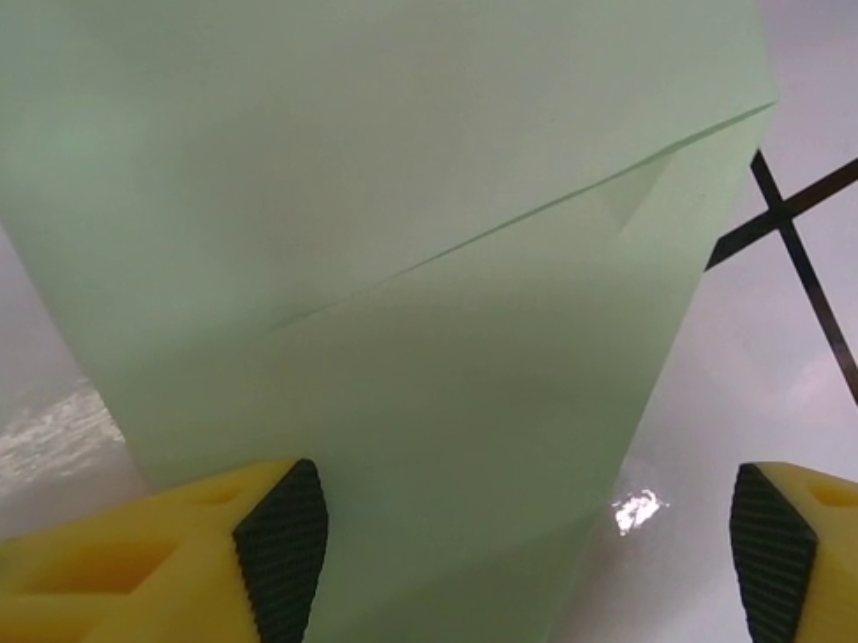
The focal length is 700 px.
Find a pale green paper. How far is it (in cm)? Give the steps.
Pixel: (356, 113)
Edges: (13, 236), (712, 236)
Apparent size = 712 − 13 = 699 px
Actual size ≈ 10.6 cm
Depth = focal length × actual size ÷ apparent size = 700 × 10.6 ÷ 699 = 10.6 cm
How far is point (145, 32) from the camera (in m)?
0.10
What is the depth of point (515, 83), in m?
0.11
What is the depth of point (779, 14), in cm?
13.8
